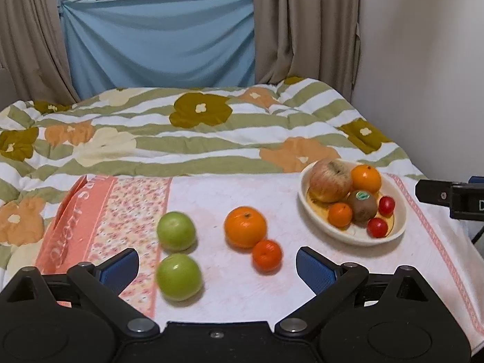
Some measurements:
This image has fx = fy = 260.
(1) Check whether the width of the small tangerine is under 9.6cm. (Y/N)
Solution: Y
(2) Give me the direct distance from the cream bowl at (398, 225) to the small tangerine at (266, 255).
Solution: approx. 23.2cm
